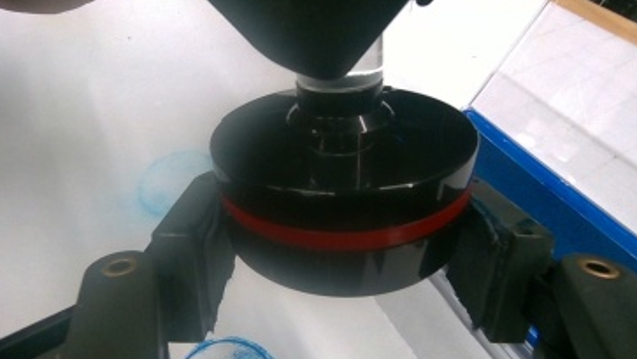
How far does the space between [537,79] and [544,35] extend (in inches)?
3.01

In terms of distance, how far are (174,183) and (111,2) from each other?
20.7cm

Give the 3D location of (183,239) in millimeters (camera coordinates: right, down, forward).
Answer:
(-23, 10, 63)

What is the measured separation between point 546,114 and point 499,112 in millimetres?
34

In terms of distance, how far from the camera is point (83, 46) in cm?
26.3

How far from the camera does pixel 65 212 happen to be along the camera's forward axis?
0.176 metres

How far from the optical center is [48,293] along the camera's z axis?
15.1cm

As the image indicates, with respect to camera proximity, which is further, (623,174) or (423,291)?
(623,174)

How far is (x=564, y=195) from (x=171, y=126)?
0.213m

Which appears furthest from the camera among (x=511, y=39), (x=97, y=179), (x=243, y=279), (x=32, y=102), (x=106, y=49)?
(x=511, y=39)

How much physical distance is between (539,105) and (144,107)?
26.1cm

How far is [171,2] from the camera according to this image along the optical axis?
1.030ft

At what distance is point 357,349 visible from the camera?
14.9cm

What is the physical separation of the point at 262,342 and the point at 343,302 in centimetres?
3.7

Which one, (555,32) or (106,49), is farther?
(555,32)

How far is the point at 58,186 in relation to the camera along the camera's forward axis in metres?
0.185

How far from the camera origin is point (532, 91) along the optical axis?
27.8 centimetres

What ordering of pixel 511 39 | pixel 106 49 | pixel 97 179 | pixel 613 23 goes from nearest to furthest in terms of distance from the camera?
pixel 97 179
pixel 106 49
pixel 511 39
pixel 613 23

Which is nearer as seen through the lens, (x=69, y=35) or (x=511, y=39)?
(x=69, y=35)

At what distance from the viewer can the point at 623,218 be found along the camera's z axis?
0.209 metres

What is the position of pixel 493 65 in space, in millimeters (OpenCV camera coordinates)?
(134, -87, 297)

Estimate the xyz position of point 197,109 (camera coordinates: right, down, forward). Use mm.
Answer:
(-74, -43, 232)

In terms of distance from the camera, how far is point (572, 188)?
0.194 metres
